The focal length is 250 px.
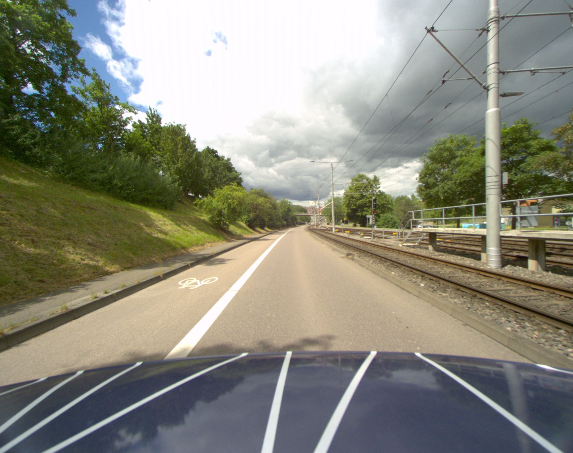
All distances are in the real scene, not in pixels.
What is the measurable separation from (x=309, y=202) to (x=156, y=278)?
6646cm

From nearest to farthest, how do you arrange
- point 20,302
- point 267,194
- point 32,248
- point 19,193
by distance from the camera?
point 20,302, point 32,248, point 19,193, point 267,194

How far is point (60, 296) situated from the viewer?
5777 mm

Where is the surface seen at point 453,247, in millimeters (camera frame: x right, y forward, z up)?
(9213, 13632, -1157)

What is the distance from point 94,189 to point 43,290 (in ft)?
39.8

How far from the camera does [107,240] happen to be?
9758 mm

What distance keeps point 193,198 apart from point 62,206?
119ft

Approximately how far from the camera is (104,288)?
6518 mm

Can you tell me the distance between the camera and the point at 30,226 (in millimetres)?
7709

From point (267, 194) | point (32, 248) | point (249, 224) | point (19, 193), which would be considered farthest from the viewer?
point (267, 194)

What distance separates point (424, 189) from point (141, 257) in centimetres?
2839

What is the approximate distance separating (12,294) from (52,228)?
3.93m

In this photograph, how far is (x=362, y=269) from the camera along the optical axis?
27.8 feet

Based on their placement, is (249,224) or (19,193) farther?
(249,224)

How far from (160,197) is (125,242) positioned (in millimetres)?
10914

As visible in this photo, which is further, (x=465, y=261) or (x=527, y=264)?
(x=465, y=261)

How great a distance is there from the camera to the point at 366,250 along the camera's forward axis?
14.1m

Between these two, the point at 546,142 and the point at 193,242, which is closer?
the point at 193,242

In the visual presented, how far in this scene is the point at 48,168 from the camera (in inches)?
591

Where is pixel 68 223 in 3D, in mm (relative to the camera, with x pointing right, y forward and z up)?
(-7891, 9196, 122)

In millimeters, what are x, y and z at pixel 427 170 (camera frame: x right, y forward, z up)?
(15752, 27519, 6257)

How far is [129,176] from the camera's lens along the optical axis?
1753 centimetres

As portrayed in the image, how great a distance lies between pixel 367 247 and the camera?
625 inches
